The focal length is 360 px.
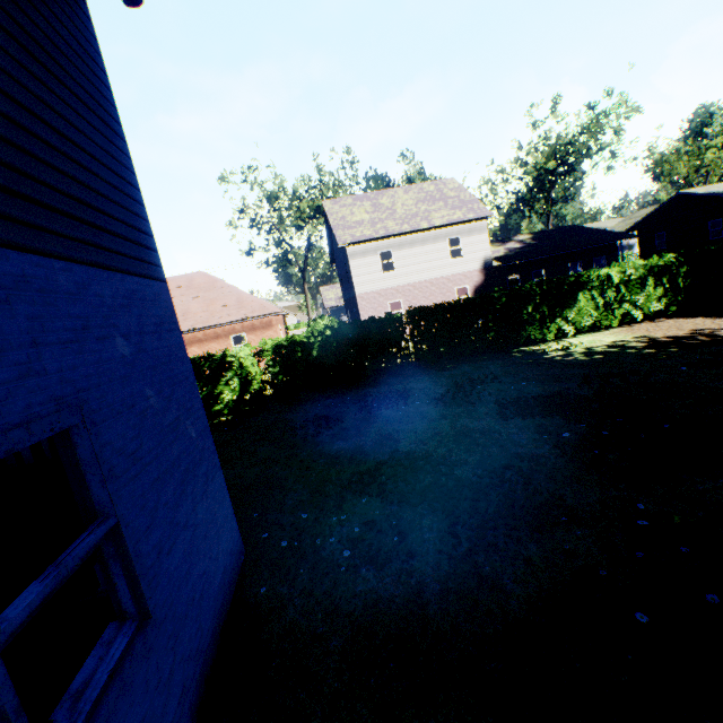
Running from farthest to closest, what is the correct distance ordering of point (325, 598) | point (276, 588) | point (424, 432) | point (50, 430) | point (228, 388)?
1. point (228, 388)
2. point (424, 432)
3. point (276, 588)
4. point (325, 598)
5. point (50, 430)

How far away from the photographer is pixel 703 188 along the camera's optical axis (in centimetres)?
3266

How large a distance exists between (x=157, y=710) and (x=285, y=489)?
12.7ft

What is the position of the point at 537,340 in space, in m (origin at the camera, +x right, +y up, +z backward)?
(6.39, 0.76, -13.16)

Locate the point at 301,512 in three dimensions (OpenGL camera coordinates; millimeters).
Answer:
(-901, -2249, -5391)

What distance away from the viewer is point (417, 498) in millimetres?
5102

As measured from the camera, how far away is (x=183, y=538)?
3184 mm

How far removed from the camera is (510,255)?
86.3 ft

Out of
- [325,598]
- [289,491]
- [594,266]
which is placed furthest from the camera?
[594,266]

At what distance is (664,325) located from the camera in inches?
480

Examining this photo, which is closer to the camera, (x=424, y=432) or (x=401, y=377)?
(x=424, y=432)

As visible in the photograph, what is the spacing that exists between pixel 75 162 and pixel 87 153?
30cm

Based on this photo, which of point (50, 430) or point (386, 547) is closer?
point (50, 430)

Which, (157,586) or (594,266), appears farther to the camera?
(594,266)

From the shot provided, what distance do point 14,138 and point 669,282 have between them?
17413 millimetres

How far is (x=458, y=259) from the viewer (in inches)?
1014

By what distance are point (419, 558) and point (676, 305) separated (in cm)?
1575

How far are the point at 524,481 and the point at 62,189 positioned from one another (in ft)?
18.5

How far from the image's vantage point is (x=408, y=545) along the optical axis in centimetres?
420

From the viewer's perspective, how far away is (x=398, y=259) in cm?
2520

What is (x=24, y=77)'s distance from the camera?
2451 mm

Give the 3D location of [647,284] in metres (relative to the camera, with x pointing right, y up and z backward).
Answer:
(10.28, 2.78, -12.98)

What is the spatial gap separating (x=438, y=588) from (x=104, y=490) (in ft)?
9.87
